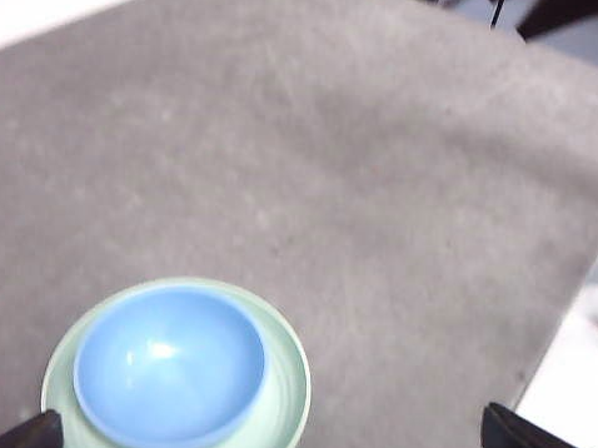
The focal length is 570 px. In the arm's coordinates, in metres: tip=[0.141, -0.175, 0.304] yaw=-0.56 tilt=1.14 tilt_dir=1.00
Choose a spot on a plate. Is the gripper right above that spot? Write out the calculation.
Plate: pixel (284, 399)
Where the gripper would land: below the image
Gap right in the image ≈ 0.014 m
Gap up in the image ≈ 0.185 m
Image right, in the arm's axes = (cos(yaw), sin(yaw)) = (cos(-0.56), sin(-0.56)) = (0.847, -0.531)
Image up, in the arm's axes = (-sin(yaw), cos(yaw)) = (0.531, 0.847)
Move = gap right × image right + gap up × image up = 0.014 × (0.847, -0.531) + 0.185 × (0.531, 0.847) = (0.110, 0.149) m
Target = tip + move = (0.141, -0.175) + (0.110, 0.149) = (0.251, -0.026) m
Length of the move = √(0.110² + 0.149²) = 0.185 m
Lined up (within 0.02 m)? 0.185 ≥ 0.02, so no
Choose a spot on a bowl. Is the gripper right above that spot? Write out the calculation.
Bowl: pixel (168, 367)
Where the gripper would land: below the image
Gap right in the image ≈ -0.080 m
Gap up in the image ≈ 0.216 m
Image right, in the arm's axes = (cos(yaw), sin(yaw)) = (cos(-0.56), sin(-0.56)) = (0.847, -0.531)
Image up, in the arm's axes = (-sin(yaw), cos(yaw)) = (0.531, 0.847)
Move = gap right × image right + gap up × image up = -0.080 × (0.847, -0.531) + 0.216 × (0.531, 0.847) = (0.047, 0.225) m
Target = tip + move = (0.141, -0.175) + (0.047, 0.225) = (0.188, 0.050) m
Length of the move = √(0.047² + 0.225²) = 0.230 m
Lined up (within 0.02 m)? 0.230 ≥ 0.02, so no
